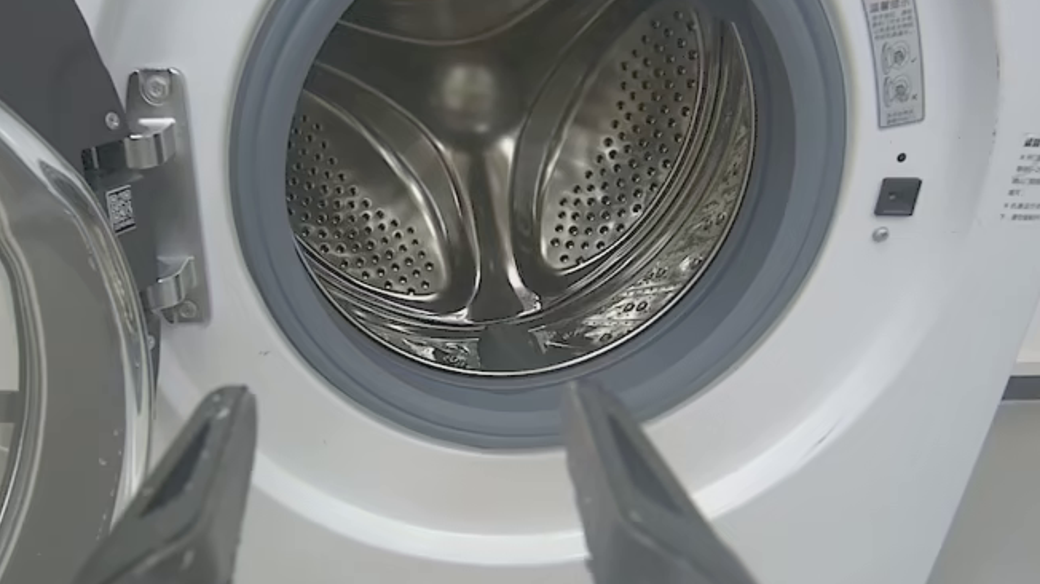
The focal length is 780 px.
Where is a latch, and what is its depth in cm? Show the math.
Location: (136, 168)
Endpoints: (128, 81), (154, 311)
Size in pixels = sqrt((154 - 128)^2 + (311 - 81)^2) = 231 px
Real size: about 12.1 cm
Distance = focal length * real size / size in pixels = 780 * 12.1 / 231 = 40.9 cm
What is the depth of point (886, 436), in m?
0.493
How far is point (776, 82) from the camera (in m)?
0.423
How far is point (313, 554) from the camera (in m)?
0.522
